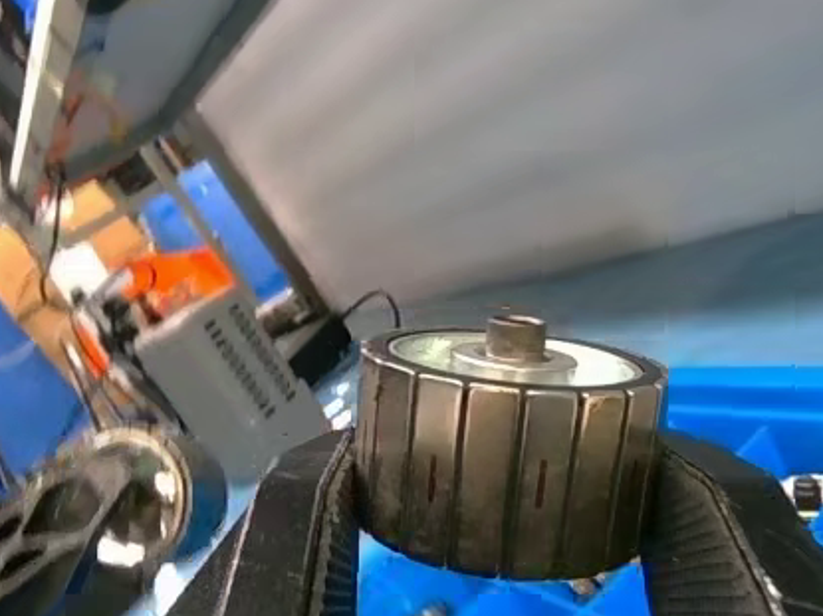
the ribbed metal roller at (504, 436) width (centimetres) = 3
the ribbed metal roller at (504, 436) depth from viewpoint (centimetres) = 8
